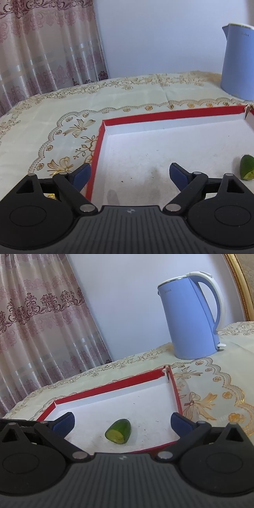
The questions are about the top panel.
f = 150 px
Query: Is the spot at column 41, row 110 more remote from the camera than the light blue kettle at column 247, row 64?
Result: yes
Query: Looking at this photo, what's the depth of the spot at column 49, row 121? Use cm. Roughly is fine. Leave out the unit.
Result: 37
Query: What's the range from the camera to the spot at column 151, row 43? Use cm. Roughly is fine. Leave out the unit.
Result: 99
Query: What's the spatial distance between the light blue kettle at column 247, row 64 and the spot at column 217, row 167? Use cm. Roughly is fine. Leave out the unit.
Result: 33
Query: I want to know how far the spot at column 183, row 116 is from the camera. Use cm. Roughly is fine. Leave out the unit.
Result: 26
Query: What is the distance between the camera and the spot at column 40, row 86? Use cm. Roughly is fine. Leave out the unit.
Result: 83
